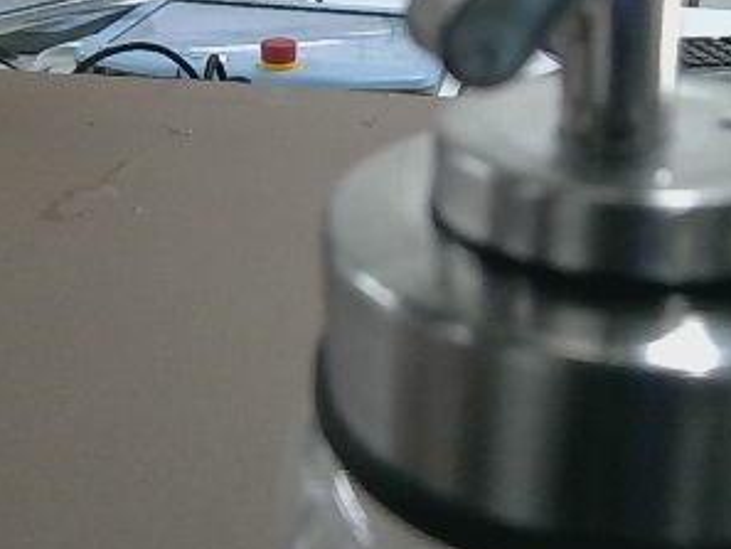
distance camera the spot at pixel (409, 50)
I need it in m. Tell me briefly.
I'd estimate 0.970 metres.

If I'm looking through this camera, how far away is the spot at pixel (303, 235)? I need it in m. Tell me briefly.
I'd estimate 0.470 metres.

Checking: how far is the spot at pixel (419, 348) from my camera right now? I need it in m. Tell me briefly.
It's 0.078 metres away.

Let me know the depth of the spot at pixel (468, 67). I need it in m. Tell me briefly.
Approximately 0.079 metres.

How far back from the lens is the spot at pixel (582, 491)? I need it in m. Tell me briefly.
Estimated at 0.075 metres.

